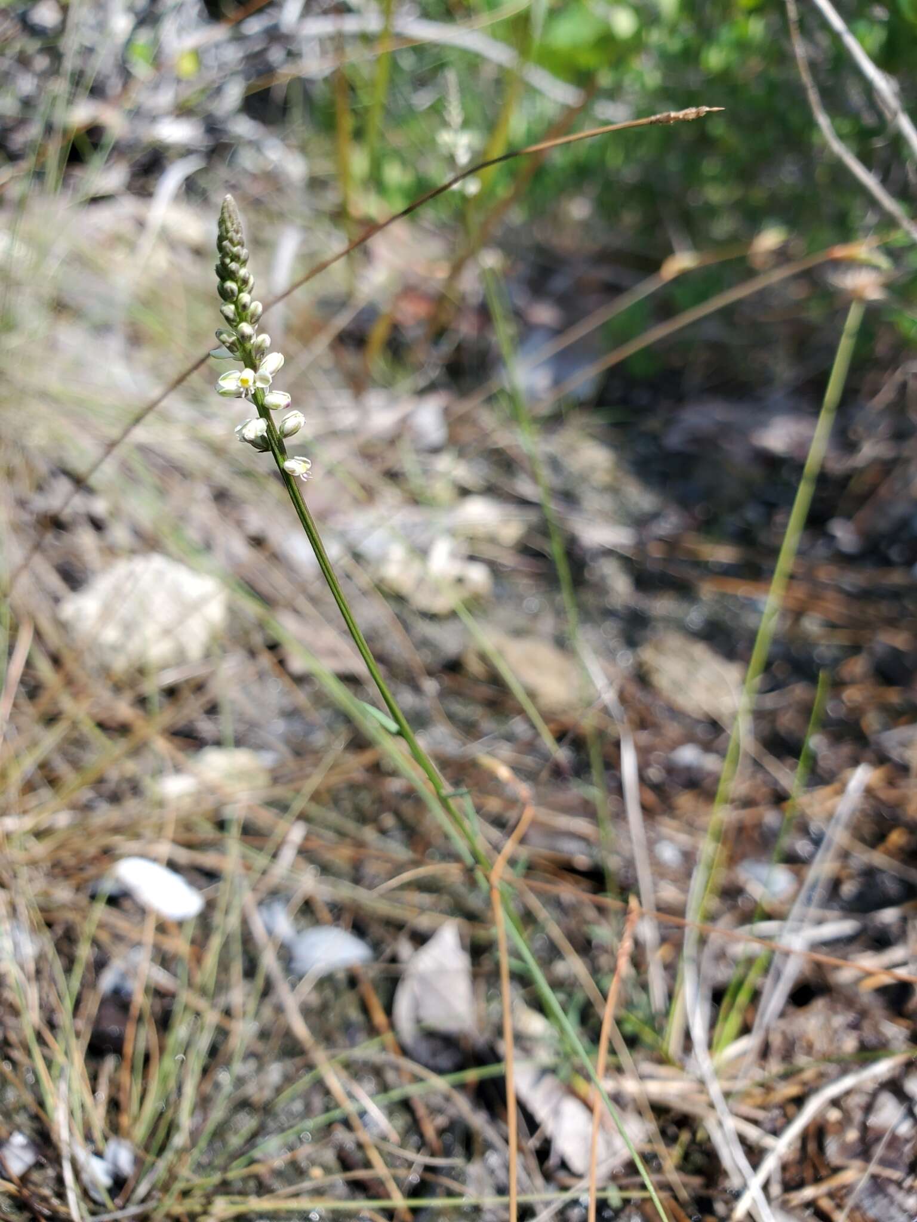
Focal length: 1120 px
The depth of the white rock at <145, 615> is 32 centimetres.
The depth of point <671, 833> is 31 centimetres.
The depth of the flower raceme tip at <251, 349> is 18 centimetres.
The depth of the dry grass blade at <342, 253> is 22 centimetres.
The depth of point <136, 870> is 28 centimetres.
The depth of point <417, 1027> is 27 centimetres.
